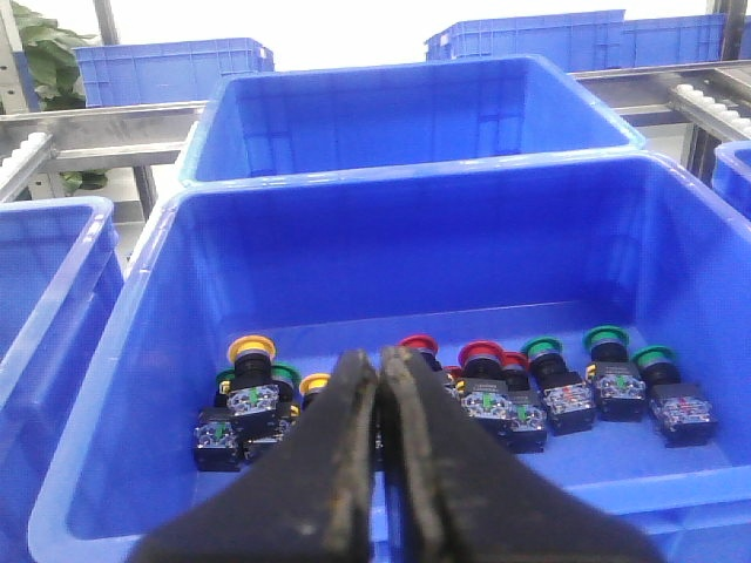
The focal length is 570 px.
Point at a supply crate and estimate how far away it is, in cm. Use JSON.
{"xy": [275, 123], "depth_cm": 78.3}
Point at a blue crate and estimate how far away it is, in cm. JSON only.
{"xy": [330, 264], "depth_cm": 52.9}
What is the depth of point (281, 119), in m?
0.780
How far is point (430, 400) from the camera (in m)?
0.090
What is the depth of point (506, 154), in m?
0.825
